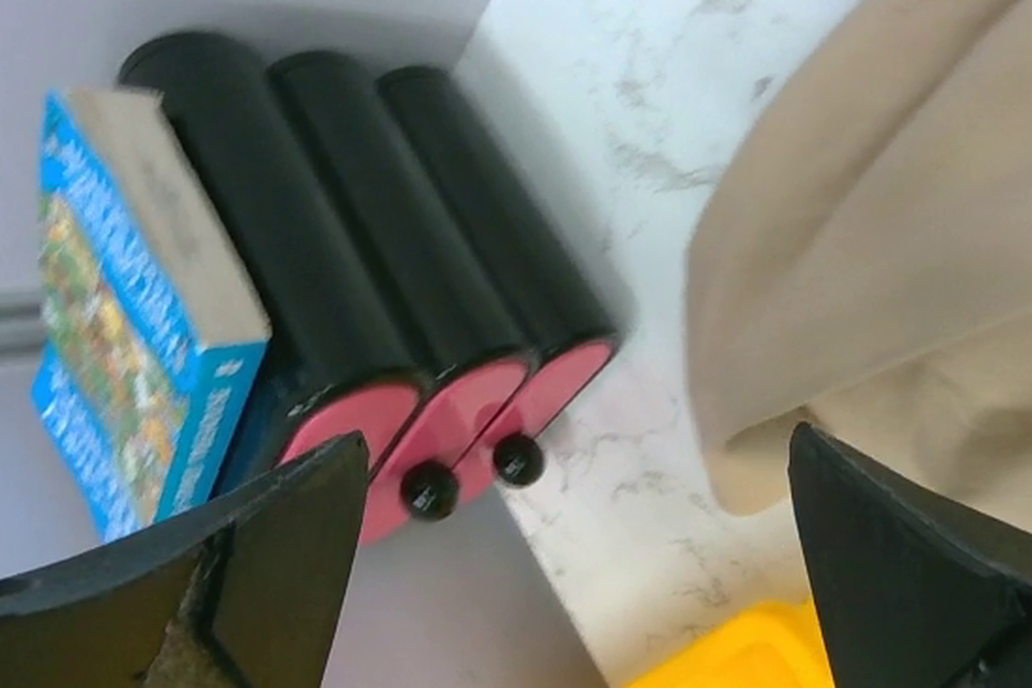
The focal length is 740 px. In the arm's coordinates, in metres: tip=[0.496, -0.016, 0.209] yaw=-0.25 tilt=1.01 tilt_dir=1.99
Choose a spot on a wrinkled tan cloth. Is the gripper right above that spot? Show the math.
Wrinkled tan cloth: pixel (959, 363)
Spot straight below the gripper: (805, 382)
Error right in the picture ≈ 0.021 m
Error up in the picture ≈ 0.000 m
Picture right, in the arm's axes = (cos(yaw), sin(yaw)) = (cos(-0.25), sin(-0.25)) = (0.969, -0.247)
Picture up, in the arm's axes = (-sin(yaw), cos(yaw)) = (0.247, 0.969)
Move = error right * picture right + error up * picture up = 0.021 * (0.969, -0.247) + 0.000 * (0.247, 0.969) = (0.020, -0.005) m
Goal = tip + move = (0.496, -0.016) + (0.020, -0.005) = (0.516, -0.021) m
Distance to move = sqrt(0.020^2 + (-0.005)^2) = 0.021 m
Lined up (within 0.02 m)? 0.021 >= 0.02, so no
